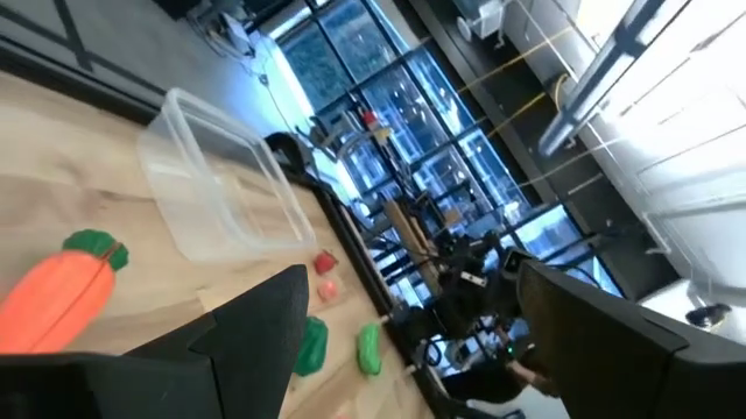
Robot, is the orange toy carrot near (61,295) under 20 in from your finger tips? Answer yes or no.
Yes.
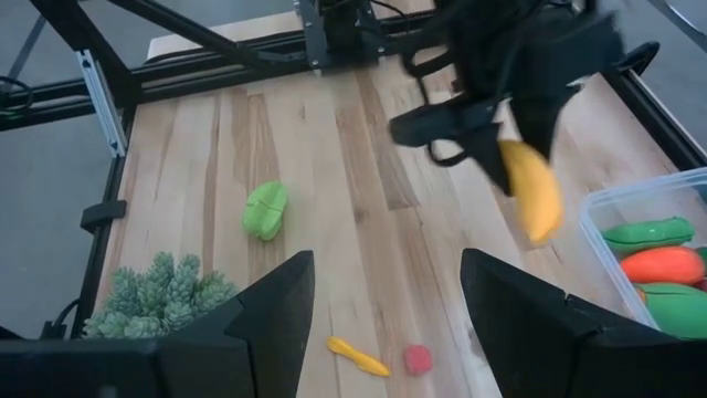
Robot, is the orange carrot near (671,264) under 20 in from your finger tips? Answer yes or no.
Yes.
